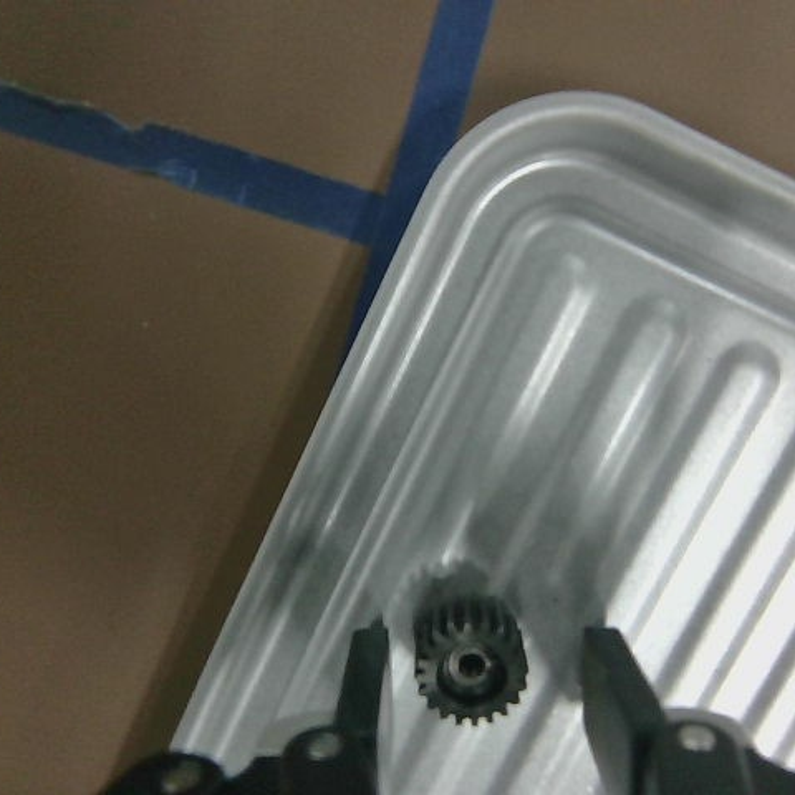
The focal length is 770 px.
Grasp planning: width of the small black bearing gear? -> About 21 millimetres, judging by the image.
how far is it the small black bearing gear at (471, 666) to the ribbed silver tray at (645, 390) -> My estimate is 64 millimetres.
